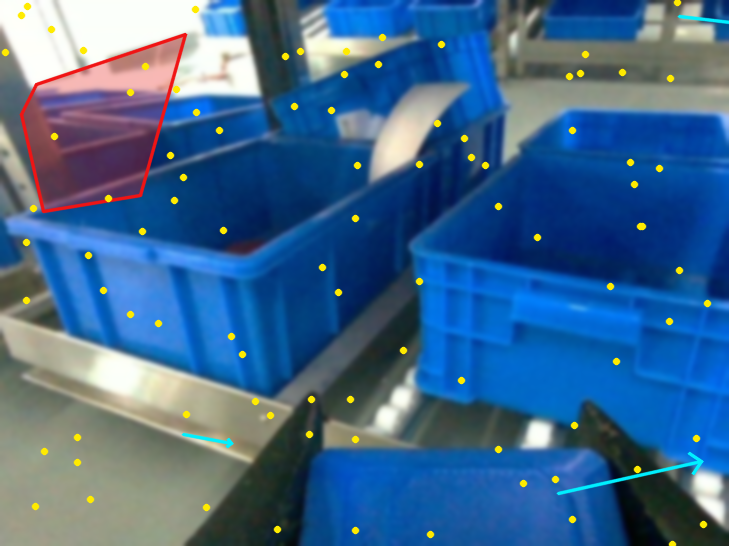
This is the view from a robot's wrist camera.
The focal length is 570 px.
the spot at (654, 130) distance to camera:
1.127 m.
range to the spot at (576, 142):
1.212 m.
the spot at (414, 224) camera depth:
0.865 m.
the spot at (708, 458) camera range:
0.456 m.
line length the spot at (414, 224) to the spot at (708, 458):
0.521 m.
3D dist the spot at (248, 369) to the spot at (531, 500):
0.530 m.
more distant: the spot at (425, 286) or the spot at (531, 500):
The spot at (425, 286).
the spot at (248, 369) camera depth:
0.578 m.
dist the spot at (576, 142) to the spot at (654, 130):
0.160 m.
